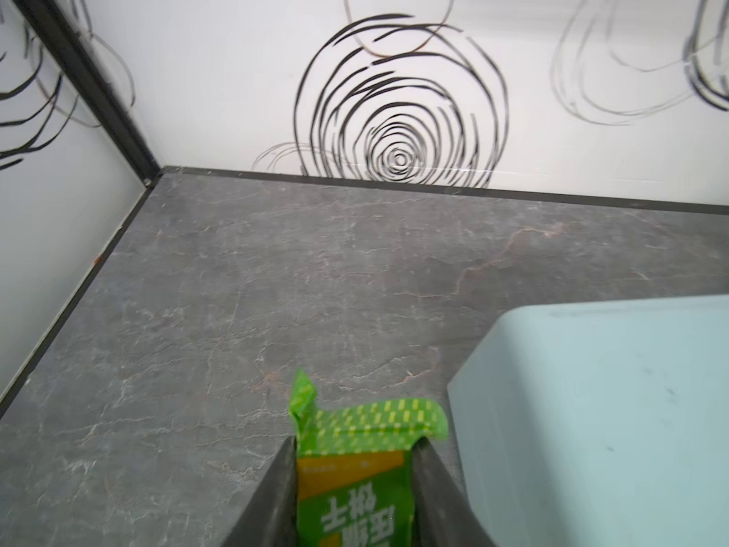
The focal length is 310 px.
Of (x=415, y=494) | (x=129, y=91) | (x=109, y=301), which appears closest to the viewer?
(x=415, y=494)

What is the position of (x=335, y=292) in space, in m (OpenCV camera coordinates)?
(-0.037, 0.023, 0.376)

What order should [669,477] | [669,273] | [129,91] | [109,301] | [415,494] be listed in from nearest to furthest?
[415,494] < [669,477] < [109,301] < [669,273] < [129,91]

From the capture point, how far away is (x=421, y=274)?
0.391 metres

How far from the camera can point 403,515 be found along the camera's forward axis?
8.2 centimetres

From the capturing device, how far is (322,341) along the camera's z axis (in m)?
0.343

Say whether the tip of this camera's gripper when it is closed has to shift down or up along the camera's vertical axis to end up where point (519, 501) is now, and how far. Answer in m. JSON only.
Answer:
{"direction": "down", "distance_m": 0.069}

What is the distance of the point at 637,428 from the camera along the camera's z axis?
14.6 cm

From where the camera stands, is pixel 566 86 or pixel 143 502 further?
pixel 566 86

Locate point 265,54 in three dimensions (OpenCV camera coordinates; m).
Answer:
(-0.129, -0.267, 0.396)

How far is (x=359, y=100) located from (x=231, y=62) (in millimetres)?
177

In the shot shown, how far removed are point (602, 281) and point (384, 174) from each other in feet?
1.083

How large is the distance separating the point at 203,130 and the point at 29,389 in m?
0.382

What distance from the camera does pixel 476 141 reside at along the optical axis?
0.459m

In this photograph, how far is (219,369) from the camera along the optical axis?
0.325m

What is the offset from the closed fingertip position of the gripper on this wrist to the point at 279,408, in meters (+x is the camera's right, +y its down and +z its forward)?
(-0.084, 0.076, 0.210)

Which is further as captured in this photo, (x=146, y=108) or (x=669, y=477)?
(x=146, y=108)

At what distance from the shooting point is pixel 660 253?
1.344 feet

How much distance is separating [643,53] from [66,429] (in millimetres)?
735

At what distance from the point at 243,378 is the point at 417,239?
27.0cm

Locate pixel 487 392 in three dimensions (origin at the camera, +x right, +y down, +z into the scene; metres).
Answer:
(0.082, 0.075, 0.208)

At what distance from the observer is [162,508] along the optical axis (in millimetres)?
261

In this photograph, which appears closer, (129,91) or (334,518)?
(334,518)

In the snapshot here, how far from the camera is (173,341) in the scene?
1.118 feet

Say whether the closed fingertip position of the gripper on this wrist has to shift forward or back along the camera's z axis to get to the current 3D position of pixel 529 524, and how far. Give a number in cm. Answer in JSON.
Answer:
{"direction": "forward", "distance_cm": 7.0}

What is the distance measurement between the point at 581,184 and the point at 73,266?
766mm

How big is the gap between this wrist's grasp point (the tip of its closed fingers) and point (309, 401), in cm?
2.1
